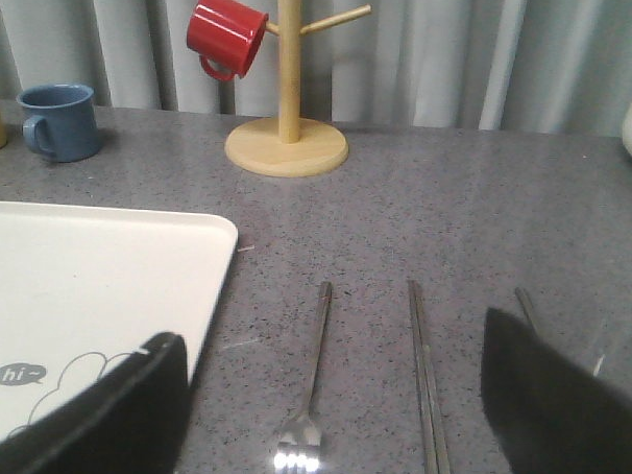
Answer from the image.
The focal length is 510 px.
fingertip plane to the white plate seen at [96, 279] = 11in
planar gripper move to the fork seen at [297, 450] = 1in to the left and 6in down
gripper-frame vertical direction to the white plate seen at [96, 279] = down
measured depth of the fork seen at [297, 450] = 12in
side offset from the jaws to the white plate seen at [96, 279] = 7in to the left
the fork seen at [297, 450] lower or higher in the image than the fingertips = lower
